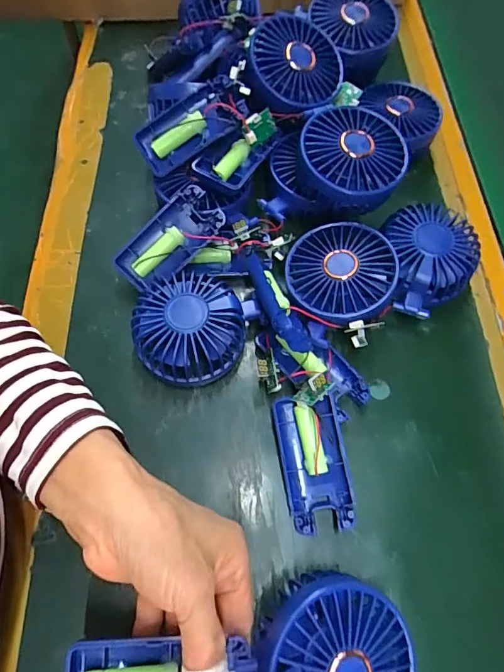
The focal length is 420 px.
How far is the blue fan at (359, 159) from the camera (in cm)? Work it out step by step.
Opposite edges: (298, 159), (408, 159)
True size ~ 9.1 cm
Size in the image = 408 - 298 = 110 px
Depth = focal length * true size / size in the image = 420 * 9.1 / 110 = 34.7 cm
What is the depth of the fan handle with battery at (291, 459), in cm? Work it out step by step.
Opposite edges: (287, 397), (313, 535)
True size ~ 9.8 cm
Size in the image = sqrt((313 - 287)**2 + (535 - 397)**2) = 140 px
Depth = focal length * true size / size in the image = 420 * 9.8 / 140 = 29.4 cm
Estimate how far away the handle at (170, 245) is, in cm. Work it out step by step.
Opposite edges: (122, 272), (204, 191)
True size ~ 9.5 cm
Size in the image = sqrt((204 - 122)**2 + (272 - 191)**2) = 115 px
Depth = focal length * true size / size in the image = 420 * 9.5 / 115 = 34.7 cm
